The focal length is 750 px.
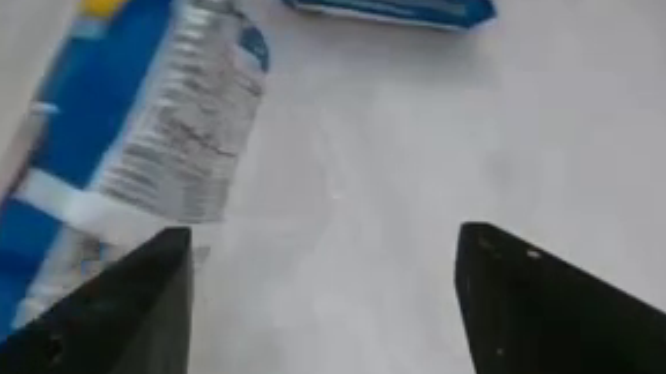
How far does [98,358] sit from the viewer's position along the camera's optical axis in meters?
0.065

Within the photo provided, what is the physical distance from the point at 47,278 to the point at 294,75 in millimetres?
269

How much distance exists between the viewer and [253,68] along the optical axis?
0.178 metres

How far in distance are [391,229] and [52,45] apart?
9.16 inches

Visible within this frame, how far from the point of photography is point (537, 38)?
41.5 centimetres

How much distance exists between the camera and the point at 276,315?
0.996ft

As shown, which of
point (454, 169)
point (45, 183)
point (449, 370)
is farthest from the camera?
point (454, 169)

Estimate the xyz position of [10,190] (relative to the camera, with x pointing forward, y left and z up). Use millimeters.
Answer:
(144, 65, -1)

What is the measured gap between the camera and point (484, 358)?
0.101 meters

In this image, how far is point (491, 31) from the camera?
1.374 feet

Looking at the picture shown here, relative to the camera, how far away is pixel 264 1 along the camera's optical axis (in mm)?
442

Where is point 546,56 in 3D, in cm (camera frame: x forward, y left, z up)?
(40.5, -11.2, 7.0)

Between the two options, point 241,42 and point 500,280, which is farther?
point 241,42

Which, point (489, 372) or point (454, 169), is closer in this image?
point (489, 372)

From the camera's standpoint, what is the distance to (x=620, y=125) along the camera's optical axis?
0.370 metres

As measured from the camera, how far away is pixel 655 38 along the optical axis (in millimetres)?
414

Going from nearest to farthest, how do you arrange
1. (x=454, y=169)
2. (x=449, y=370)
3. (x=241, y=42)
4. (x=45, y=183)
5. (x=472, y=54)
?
(x=45, y=183)
(x=241, y=42)
(x=449, y=370)
(x=454, y=169)
(x=472, y=54)

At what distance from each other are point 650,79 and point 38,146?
1.096 feet

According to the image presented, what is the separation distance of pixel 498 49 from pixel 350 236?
148 millimetres

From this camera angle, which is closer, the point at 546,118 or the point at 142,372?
the point at 142,372

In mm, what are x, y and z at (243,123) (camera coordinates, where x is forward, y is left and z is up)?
(182, 22, 16)

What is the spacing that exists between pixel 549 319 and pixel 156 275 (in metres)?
0.043

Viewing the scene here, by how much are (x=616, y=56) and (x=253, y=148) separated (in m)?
0.198
